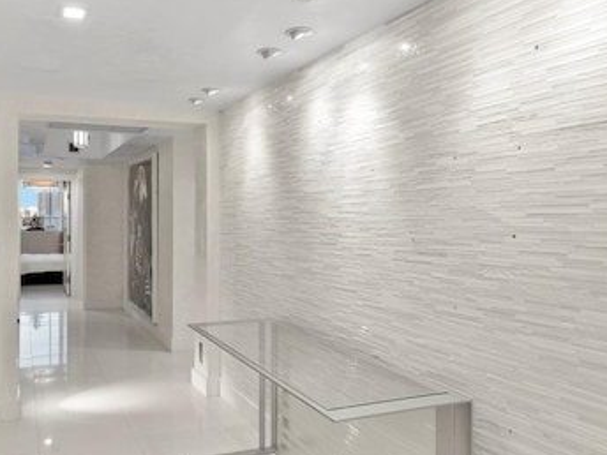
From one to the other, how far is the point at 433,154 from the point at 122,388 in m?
3.69

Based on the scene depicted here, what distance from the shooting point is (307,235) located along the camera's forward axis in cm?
333

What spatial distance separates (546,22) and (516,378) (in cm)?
123

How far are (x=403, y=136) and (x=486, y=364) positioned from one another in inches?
40.8

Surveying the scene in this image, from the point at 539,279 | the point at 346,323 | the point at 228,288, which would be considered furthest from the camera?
the point at 228,288

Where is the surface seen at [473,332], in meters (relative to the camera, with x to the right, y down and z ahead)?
(0.64, 0.41, 2.22)

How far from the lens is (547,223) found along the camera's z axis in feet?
6.41

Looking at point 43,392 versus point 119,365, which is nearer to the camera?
point 43,392

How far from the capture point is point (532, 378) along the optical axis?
201cm

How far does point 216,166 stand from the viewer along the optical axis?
4.61m

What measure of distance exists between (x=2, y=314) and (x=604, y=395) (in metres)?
3.73

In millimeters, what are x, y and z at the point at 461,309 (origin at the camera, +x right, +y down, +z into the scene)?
(604, 325, 2275)

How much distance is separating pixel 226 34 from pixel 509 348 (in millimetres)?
1886

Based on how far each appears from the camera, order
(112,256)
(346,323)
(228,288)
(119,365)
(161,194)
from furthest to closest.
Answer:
1. (112,256)
2. (161,194)
3. (119,365)
4. (228,288)
5. (346,323)

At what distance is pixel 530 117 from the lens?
201 centimetres

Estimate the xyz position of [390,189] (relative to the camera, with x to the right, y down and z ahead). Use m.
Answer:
(0.39, -0.18, 2.64)

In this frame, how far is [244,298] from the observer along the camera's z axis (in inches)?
165

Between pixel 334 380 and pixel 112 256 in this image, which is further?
pixel 112 256

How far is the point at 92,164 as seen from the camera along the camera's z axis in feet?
29.0

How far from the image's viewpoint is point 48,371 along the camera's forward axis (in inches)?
202

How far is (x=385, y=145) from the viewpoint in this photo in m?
2.68

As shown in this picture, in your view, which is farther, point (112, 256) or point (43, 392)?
point (112, 256)

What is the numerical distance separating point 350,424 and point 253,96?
2.40m
